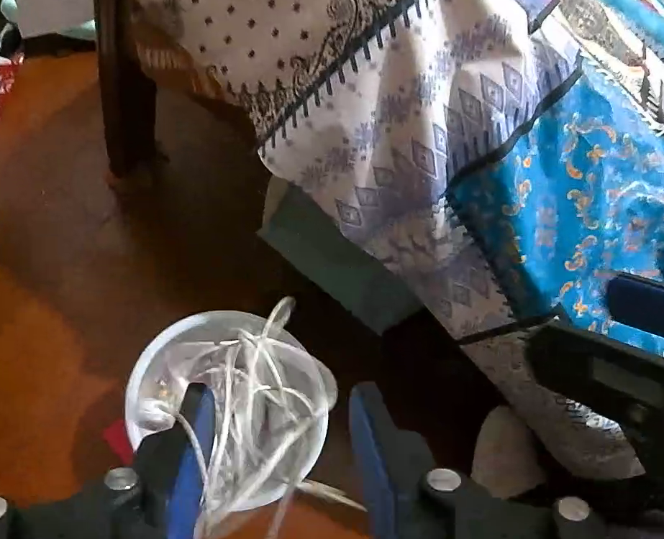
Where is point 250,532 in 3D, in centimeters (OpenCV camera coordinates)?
(-9.6, 33.3, 48.2)

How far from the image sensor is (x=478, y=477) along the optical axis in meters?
0.595

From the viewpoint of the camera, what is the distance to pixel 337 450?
0.559 m

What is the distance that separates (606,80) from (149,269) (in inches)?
22.25

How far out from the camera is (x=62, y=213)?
534 millimetres

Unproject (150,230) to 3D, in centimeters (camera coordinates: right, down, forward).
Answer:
(-25.0, -5.6, 57.5)

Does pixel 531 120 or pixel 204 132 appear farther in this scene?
pixel 204 132

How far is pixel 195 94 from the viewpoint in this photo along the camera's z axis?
319 mm

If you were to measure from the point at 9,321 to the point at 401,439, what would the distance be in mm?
565

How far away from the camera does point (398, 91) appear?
23.3 cm

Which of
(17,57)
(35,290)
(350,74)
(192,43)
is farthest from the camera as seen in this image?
(17,57)

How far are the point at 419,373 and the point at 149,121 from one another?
0.525m

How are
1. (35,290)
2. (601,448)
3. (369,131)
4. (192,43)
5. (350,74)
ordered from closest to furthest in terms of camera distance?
(350,74) → (369,131) → (192,43) → (601,448) → (35,290)

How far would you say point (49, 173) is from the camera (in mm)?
545

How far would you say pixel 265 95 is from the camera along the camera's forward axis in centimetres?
26.6

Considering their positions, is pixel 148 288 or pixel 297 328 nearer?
pixel 148 288

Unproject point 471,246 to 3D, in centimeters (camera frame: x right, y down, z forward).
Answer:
(9.6, -1.6, 29.3)

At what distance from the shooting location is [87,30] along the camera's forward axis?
0.598 metres

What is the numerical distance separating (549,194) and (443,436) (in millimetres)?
468

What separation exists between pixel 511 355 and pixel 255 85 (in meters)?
0.264

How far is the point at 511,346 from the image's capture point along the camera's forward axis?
12.09 inches

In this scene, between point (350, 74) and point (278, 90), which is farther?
point (278, 90)

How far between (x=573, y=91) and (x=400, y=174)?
0.462 feet
